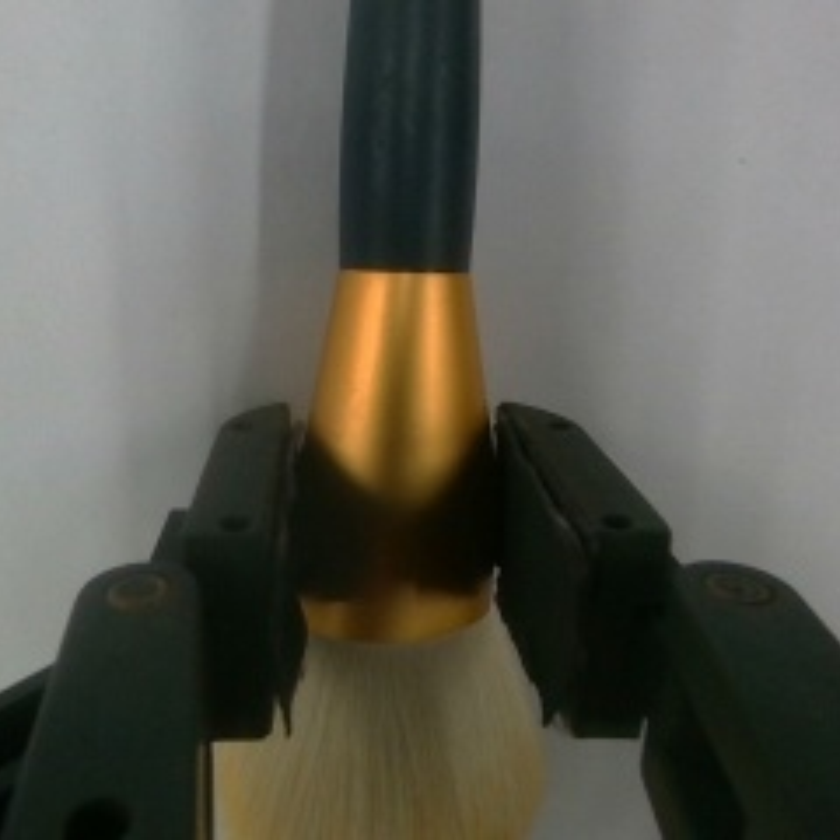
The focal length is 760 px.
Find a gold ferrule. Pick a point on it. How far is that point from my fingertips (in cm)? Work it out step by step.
Where the fingertips would meet: pixel (388, 470), depth ≈ 11.4 cm
Gold ferrule: pixel (397, 498), depth ≈ 8.3 cm
Forward = object depth − fingertip depth = 8.3 − 11.4 = -3.1 cm
Right of the fingertips ≈ -0.2 cm
Down from the fingertips ≈ 0.1 cm
Straight-line distance = √(forward² + right² + down²) = √((-3.1)² + (-0.2)² + 0.1²) = 3.1 cm
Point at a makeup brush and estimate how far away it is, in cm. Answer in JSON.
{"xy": [407, 761], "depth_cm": 8.5}
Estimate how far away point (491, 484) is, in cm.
8.8
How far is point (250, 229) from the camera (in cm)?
10.6
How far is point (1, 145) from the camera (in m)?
0.098
